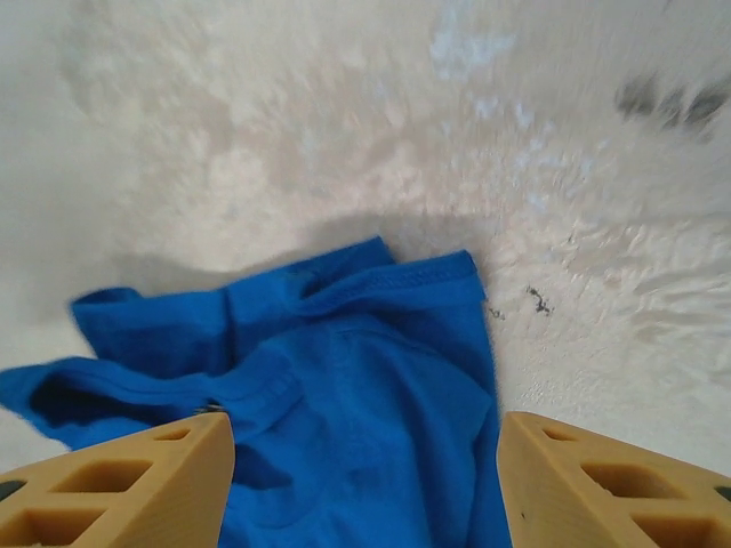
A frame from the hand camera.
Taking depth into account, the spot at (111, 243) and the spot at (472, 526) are 265 millimetres apart.
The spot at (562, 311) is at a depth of 157 millimetres.
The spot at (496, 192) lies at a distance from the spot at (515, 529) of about 114 millimetres.
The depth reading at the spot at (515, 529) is 85 millimetres.
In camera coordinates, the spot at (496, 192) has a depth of 166 millimetres.
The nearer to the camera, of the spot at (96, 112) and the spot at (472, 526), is the spot at (472, 526).
